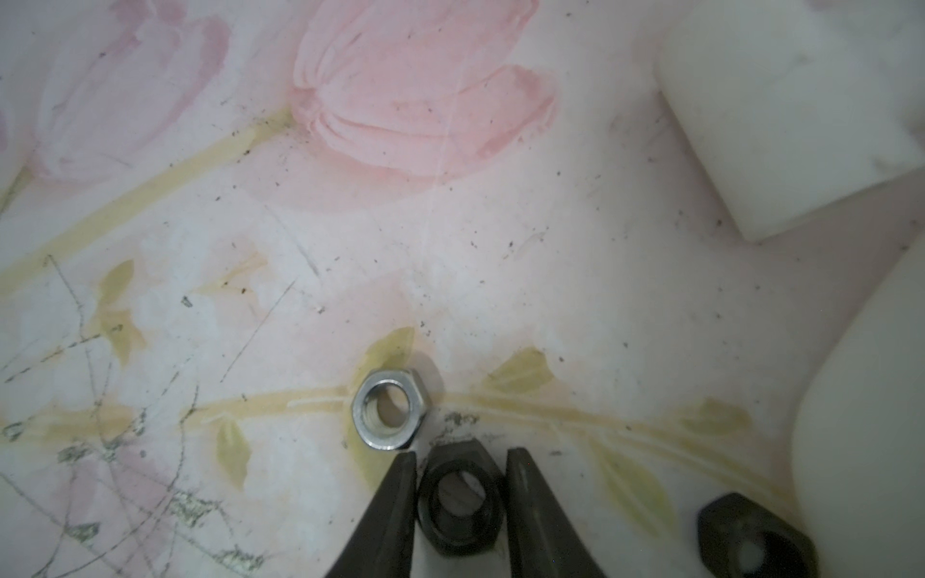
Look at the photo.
If you ran np.flipud on the photo, which side would the matte black hexagonal nut at (749, 545) appear on, right or left?
1) right
2) left
-> 1)
If the matte black hexagonal nut at (749, 545) tows the silver nut at (383, 436) behind it, which way is the pair heading in the image, right or left?
1) left
2) right
-> 2)
